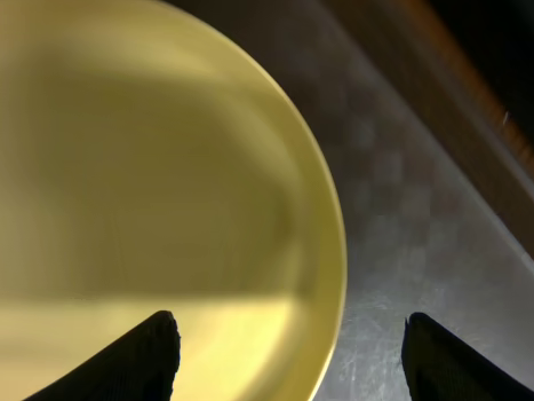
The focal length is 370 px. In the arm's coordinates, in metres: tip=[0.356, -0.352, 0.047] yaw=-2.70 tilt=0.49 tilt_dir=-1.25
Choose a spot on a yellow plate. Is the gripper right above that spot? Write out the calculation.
Yellow plate: pixel (127, 197)
Where the gripper would land: (276, 292)
Error right in the image ≈ -0.058 m
Error up in the image ≈ 0.036 m
Image right, in the arm's axes = (cos(yaw), sin(yaw)) = (cos(-2.70), sin(-2.70)) = (-0.904, -0.427)
Image up, in the arm's axes = (-sin(yaw), cos(yaw)) = (0.427, -0.904)
Move = error right × image right + error up × image up = -0.058 × (-0.904, -0.427) + 0.036 × (0.427, -0.904) = (0.068, -0.008) m
Target = tip + move = (0.356, -0.352) + (0.068, -0.008) = (0.424, -0.360) m
Distance to move = √(0.068² + (-0.008)²) = 0.068 m
Lined up (within 0.02 m)? 0.068 ≥ 0.02, so no
